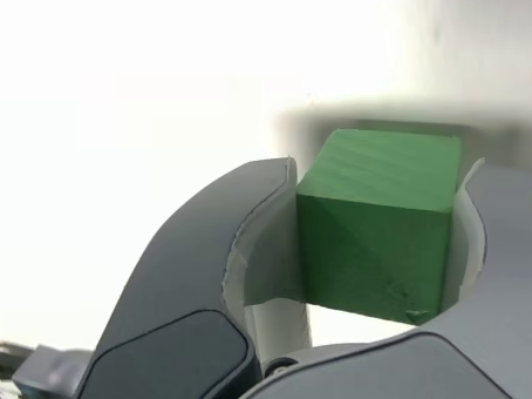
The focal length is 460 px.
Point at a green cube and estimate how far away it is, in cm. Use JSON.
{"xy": [376, 193], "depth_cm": 11.0}
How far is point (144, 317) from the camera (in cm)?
7.5
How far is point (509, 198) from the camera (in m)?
0.087
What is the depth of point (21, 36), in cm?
17.4
